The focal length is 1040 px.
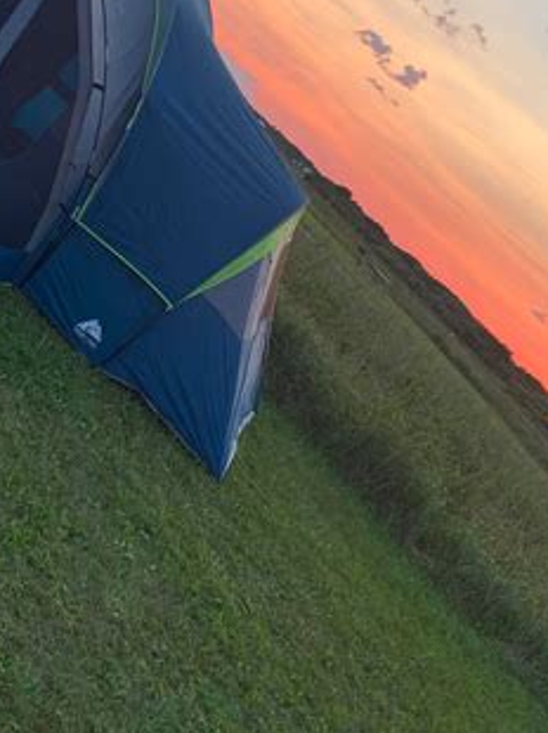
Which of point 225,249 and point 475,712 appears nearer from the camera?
point 225,249

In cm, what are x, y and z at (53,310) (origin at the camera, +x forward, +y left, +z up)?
(987, 212, 54)

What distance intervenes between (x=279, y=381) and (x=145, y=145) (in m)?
5.71

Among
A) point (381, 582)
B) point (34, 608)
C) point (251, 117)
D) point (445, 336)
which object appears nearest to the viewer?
point (34, 608)

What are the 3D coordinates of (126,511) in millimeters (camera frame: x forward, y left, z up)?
(8531, 1210, -1178)

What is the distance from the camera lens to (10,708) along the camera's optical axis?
5619mm

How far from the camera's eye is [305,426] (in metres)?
14.5

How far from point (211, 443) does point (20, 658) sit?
4586 mm

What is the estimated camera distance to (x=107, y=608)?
7194mm

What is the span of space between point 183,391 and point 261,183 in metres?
2.17

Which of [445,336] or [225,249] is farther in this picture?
[445,336]

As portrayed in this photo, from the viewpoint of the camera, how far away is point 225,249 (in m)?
9.71

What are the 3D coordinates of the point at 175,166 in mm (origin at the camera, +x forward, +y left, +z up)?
(9598, 918, 1868)

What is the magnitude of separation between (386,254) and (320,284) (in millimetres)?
33849

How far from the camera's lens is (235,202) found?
9.76 metres

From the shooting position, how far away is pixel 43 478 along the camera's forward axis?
7789 mm

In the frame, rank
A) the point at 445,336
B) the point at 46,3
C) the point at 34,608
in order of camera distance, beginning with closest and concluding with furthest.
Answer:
the point at 34,608
the point at 46,3
the point at 445,336

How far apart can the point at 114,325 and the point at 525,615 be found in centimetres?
775

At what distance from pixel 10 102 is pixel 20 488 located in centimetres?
339

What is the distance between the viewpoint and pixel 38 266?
974 centimetres

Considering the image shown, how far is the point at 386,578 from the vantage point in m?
12.8

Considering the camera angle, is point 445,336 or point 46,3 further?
point 445,336

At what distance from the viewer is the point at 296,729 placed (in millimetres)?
8227
